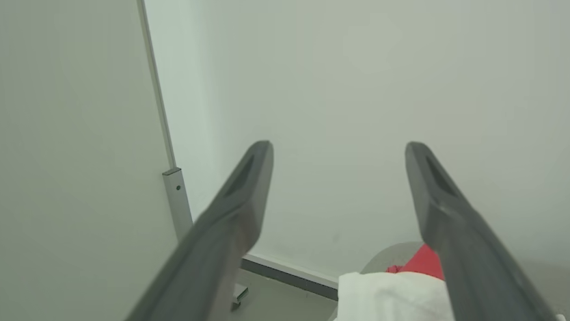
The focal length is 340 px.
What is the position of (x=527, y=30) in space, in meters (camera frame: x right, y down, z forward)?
(0.383, -0.206, 0.463)

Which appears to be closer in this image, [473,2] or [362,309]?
[362,309]

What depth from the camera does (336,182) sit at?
2.450ft

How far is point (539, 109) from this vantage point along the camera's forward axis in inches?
18.95

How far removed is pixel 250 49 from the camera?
0.787 metres

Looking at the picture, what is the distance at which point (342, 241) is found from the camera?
78.5 centimetres

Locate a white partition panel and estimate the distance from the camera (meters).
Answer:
(12,122), 0.608 meters

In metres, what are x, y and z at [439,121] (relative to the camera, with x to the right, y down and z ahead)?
(0.287, -0.072, 0.580)

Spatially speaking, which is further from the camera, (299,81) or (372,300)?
(299,81)

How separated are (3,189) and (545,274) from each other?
0.844m

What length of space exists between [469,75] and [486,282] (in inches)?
22.58

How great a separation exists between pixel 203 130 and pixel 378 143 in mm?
515

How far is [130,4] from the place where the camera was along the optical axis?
2.418ft

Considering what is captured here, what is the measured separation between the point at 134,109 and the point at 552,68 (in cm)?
82.3

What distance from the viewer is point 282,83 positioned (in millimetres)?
760

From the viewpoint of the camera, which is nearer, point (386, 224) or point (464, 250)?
point (464, 250)

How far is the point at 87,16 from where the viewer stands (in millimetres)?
675

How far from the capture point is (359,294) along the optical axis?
23.0 cm
